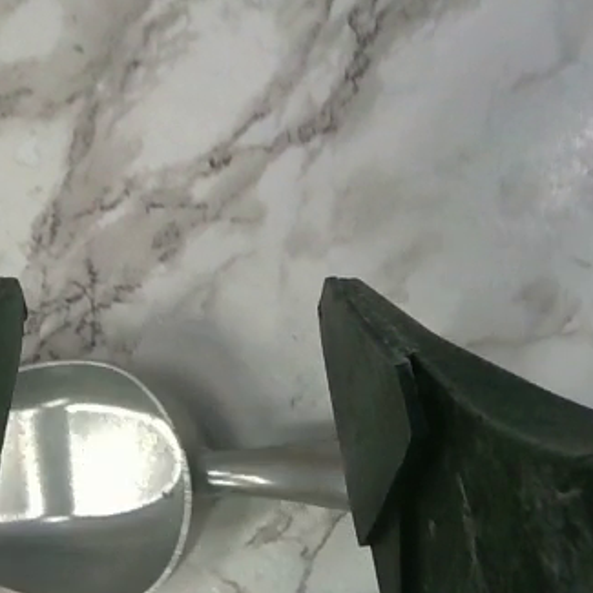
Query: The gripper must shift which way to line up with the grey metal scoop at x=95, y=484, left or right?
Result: left
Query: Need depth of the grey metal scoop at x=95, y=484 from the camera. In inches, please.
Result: 11.0
